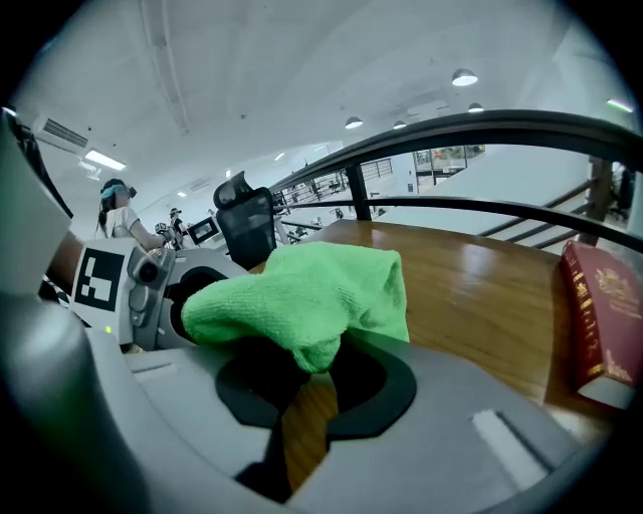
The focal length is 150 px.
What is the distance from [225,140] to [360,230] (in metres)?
4.578

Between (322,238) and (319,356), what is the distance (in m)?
0.488

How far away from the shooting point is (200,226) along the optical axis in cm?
154.6

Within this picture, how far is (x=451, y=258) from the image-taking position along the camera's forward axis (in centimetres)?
24.7

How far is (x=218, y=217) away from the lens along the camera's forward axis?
3.188 feet

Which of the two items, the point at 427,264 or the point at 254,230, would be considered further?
the point at 254,230

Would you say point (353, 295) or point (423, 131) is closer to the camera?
point (353, 295)

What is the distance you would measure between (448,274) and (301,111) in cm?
520.1

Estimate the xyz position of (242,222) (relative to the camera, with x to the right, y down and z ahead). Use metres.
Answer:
(-0.531, -0.185, 0.920)

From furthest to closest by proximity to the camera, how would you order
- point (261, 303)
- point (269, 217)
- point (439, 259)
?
point (269, 217) > point (439, 259) > point (261, 303)

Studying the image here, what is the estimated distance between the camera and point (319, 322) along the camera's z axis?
69mm

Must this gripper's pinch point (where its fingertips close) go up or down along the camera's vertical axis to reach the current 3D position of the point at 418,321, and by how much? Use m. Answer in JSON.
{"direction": "down", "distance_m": 0.045}

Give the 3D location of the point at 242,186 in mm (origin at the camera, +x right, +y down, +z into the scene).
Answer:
(-496, -397, 827)

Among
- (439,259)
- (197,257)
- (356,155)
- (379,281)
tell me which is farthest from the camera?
(356,155)

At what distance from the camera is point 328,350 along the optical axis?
7.2cm

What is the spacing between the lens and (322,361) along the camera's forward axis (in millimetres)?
72

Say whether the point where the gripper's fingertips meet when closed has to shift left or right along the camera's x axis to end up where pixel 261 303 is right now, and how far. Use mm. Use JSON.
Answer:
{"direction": "left", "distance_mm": 19}

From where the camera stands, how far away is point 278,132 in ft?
12.042

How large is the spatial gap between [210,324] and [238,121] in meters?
4.758

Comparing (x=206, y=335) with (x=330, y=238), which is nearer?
(x=206, y=335)

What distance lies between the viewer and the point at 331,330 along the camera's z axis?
0.070m

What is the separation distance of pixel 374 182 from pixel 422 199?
5.857 metres

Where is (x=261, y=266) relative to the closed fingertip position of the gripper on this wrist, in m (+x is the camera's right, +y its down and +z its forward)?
(-0.195, 0.001, 0.370)

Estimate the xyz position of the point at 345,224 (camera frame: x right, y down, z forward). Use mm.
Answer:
(91, -106, 606)

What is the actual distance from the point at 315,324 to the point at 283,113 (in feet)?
16.606

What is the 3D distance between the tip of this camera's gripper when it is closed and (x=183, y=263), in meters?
0.138

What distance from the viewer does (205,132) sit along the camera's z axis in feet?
8.224
